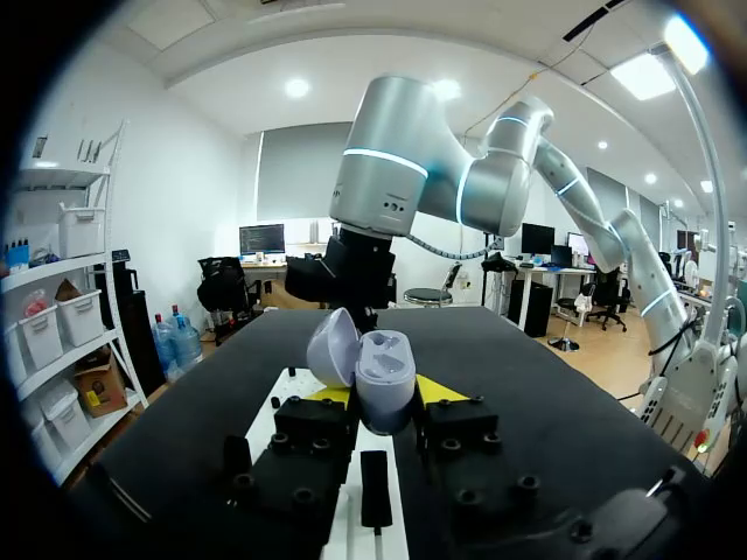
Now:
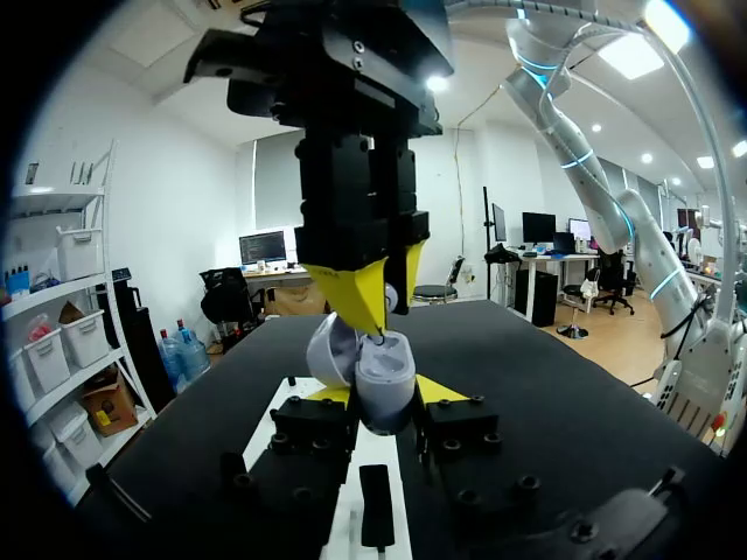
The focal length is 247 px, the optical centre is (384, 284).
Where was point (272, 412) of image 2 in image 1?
[273, 402]
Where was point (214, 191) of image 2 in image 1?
[218, 180]
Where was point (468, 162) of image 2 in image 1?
hidden
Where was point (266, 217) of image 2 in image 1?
[268, 209]
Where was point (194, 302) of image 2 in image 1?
[190, 289]
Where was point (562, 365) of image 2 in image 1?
[550, 373]
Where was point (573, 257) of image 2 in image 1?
[569, 270]
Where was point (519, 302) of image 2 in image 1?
[513, 312]
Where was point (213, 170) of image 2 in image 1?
[218, 158]
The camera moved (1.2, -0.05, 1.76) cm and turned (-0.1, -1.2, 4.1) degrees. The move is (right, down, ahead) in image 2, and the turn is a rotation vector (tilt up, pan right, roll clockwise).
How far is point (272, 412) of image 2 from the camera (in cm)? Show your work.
Same point in image 1: (273, 402)
Lens distortion: too large to triangulate
Depth ≈ 24.3 cm
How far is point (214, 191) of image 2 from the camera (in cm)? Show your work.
Same point in image 1: (218, 180)
Lens distortion: too large to triangulate
Depth ≈ 221.5 cm
